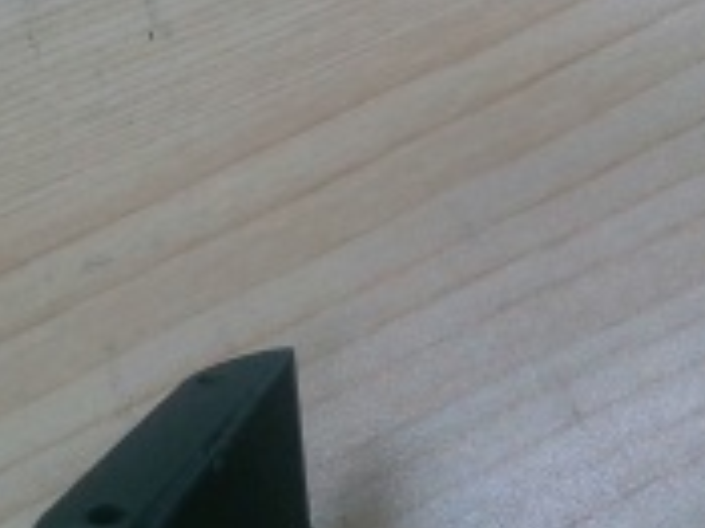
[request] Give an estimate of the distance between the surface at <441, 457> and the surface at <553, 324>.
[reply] Measured point to point, the surface at <441, 457> and the surface at <553, 324> are 0.024 metres apart.
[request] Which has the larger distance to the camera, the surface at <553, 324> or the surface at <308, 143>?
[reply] Given the surface at <553, 324> and the surface at <308, 143>, the farther one from the lens is the surface at <308, 143>.
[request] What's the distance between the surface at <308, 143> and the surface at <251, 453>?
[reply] distance from the surface at <308, 143> to the surface at <251, 453> is roughly 0.069 metres
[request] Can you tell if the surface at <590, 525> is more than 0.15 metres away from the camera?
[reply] no
